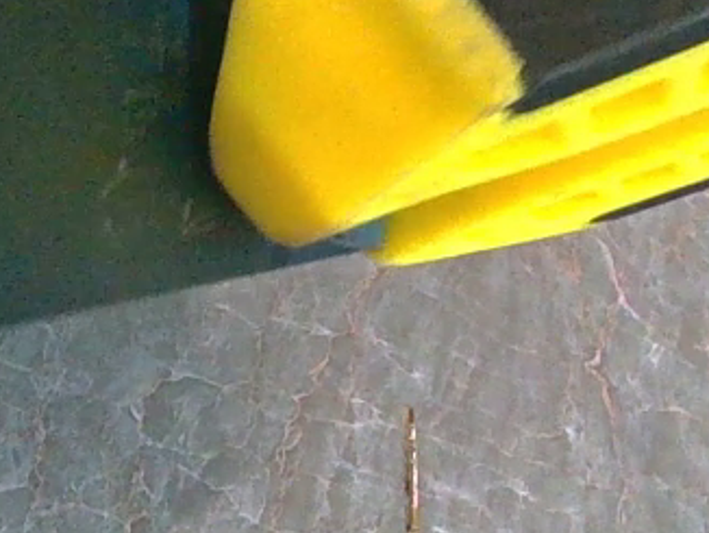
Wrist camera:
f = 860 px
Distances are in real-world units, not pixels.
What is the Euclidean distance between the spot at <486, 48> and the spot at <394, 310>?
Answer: 0.197 m
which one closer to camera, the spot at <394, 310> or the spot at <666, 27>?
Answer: the spot at <666, 27>
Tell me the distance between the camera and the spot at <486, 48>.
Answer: 0.073 m
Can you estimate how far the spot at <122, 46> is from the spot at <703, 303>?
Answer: 0.331 m
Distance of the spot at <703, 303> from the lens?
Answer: 0.371 m
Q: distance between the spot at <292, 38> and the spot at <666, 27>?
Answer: 0.035 m
